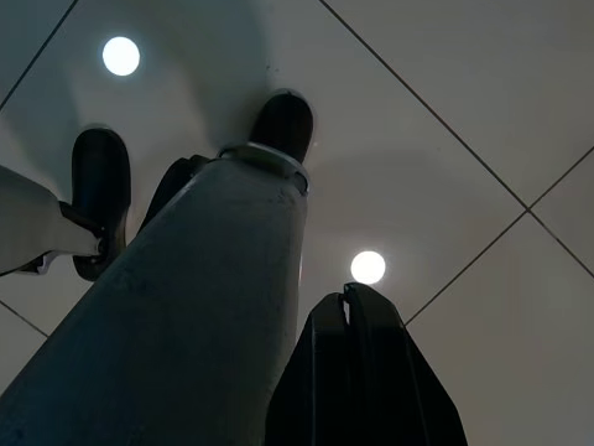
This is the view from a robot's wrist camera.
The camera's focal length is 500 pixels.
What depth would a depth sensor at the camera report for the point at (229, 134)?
About 59.1 centimeters
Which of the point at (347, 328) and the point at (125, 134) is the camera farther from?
The point at (125, 134)
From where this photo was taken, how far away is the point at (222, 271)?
About 14.6 centimeters
